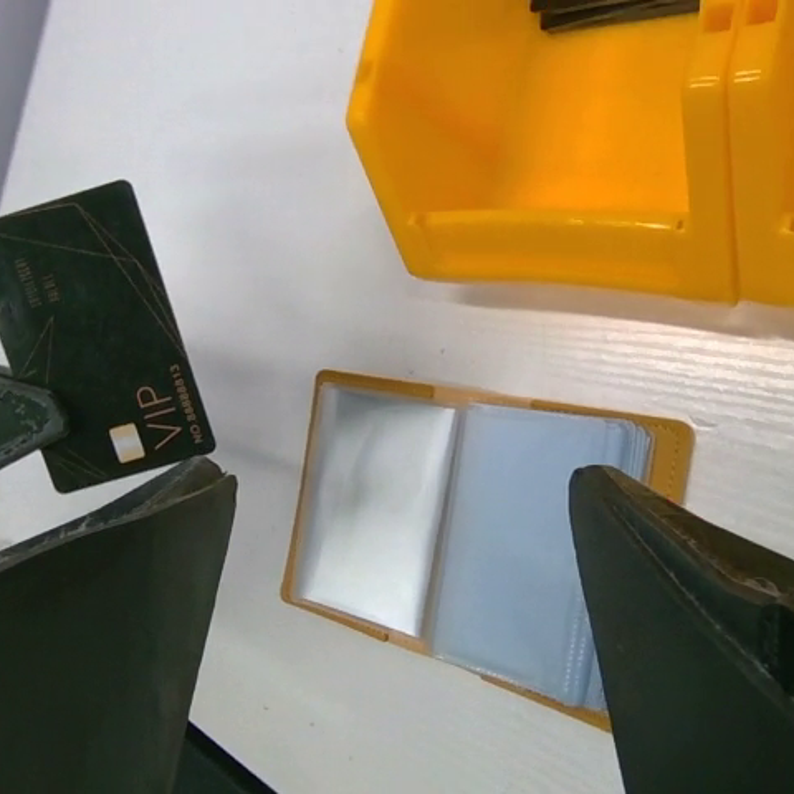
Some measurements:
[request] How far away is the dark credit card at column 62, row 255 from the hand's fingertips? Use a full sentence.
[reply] From the fingertips, the distance to the dark credit card comes to 5.2 inches.
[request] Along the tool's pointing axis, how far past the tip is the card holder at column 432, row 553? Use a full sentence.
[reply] The along-axis distance from the fingertips to the card holder at column 432, row 553 works out to 1.9 inches.
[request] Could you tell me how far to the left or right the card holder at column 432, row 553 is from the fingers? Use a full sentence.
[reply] The left/right gap between the gripper fingers and the card holder at column 432, row 553 measures 0.4 inches right.
